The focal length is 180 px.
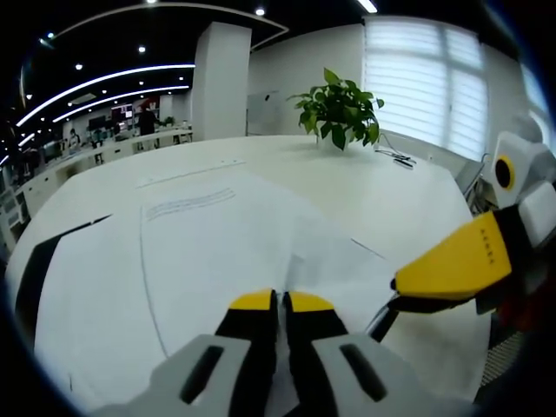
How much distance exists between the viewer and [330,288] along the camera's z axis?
0.12 meters

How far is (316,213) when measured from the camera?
0.22 m

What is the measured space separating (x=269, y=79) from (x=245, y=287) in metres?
3.79

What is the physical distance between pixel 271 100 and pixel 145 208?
3258mm

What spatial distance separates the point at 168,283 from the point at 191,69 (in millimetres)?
6570

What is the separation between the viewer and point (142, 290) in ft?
0.33

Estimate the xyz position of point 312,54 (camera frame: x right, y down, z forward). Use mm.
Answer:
(518, -2490, 2139)

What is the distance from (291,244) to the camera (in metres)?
0.17

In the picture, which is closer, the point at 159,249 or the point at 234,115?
the point at 159,249

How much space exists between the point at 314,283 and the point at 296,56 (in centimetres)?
350.3

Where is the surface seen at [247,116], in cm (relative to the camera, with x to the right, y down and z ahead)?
(-66.9, -185.2, 333.3)

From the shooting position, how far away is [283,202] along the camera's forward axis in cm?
24.1

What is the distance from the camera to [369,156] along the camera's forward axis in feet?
2.44

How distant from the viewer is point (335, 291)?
0.392ft

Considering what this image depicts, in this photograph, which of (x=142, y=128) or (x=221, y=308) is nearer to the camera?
(x=221, y=308)

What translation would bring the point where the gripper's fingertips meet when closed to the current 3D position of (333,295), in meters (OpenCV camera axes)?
(0.034, 0.004, 0.000)

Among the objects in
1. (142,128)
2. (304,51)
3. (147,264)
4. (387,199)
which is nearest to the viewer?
(147,264)

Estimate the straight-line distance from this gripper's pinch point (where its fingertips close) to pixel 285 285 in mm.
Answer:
10

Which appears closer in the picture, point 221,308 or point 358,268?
point 221,308

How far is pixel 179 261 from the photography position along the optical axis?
0.444ft

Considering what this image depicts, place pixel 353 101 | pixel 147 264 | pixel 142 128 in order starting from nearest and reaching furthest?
pixel 147 264 < pixel 353 101 < pixel 142 128

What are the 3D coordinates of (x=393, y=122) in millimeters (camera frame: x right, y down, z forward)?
(1372, -1041, 1713)

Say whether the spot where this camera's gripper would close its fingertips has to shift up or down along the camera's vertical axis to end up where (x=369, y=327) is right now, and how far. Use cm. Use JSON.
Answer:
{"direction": "down", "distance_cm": 2.2}

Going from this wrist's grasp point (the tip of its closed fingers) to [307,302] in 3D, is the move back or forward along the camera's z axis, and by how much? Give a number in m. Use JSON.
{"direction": "back", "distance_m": 0.028}

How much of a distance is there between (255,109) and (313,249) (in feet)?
11.72

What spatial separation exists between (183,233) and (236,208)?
73 mm

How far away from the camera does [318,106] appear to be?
641 mm
